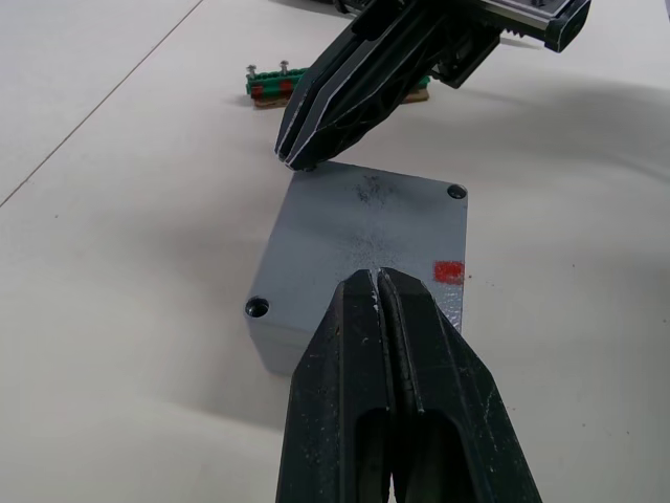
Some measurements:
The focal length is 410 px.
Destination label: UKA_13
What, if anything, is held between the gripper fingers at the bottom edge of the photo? Nothing
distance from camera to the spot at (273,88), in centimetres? 27.7 centimetres
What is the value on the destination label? UKA_13
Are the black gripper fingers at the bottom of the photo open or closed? Closed together
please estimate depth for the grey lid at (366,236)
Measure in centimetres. 15.3 centimetres
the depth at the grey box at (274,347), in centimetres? 14.7 centimetres
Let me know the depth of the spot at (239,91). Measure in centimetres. 29.1 centimetres
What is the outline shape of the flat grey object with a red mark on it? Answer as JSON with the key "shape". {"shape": "square"}
